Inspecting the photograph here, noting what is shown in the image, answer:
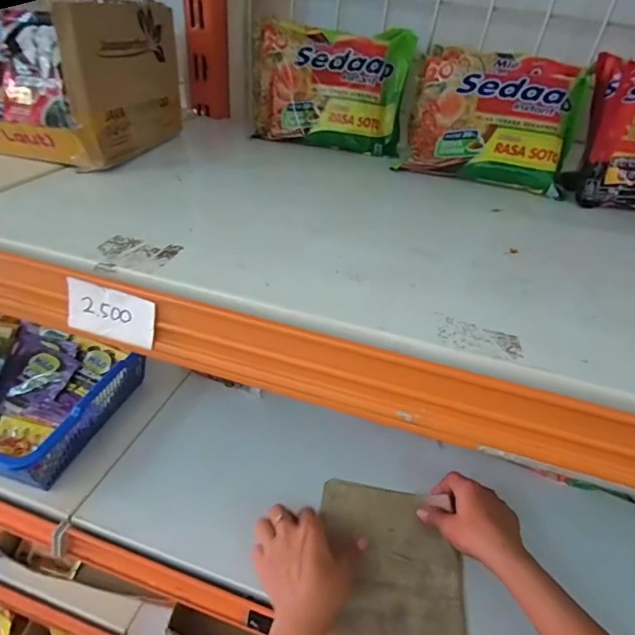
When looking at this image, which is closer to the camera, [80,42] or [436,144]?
[80,42]

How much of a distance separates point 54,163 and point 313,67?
24.9 cm

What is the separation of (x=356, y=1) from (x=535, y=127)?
0.231m

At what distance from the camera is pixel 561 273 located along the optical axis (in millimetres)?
275

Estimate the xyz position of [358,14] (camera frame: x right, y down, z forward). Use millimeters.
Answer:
(42, -312, 454)

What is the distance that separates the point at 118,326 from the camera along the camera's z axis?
0.779ft

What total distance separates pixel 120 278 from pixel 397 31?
384 mm

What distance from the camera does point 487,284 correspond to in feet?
0.849

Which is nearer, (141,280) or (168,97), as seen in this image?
(141,280)

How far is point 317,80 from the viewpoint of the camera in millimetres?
429

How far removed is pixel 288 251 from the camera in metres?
0.269

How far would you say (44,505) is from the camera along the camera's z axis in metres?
0.489

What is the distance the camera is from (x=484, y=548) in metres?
0.414

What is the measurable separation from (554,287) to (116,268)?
9.80 inches

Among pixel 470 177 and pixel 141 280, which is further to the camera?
pixel 470 177

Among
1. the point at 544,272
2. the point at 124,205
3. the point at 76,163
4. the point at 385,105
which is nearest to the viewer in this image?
the point at 544,272

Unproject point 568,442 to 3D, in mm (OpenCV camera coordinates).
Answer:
(110, 55, 192)

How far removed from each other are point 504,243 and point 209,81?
390 mm

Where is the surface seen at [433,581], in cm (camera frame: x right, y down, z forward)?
(11.8, 27.0, 44.8)

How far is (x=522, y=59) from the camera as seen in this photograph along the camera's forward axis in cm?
40.8

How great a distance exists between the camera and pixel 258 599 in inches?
17.19

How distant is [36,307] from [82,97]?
0.538 feet

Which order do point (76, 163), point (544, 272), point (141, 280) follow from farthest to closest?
point (76, 163), point (544, 272), point (141, 280)
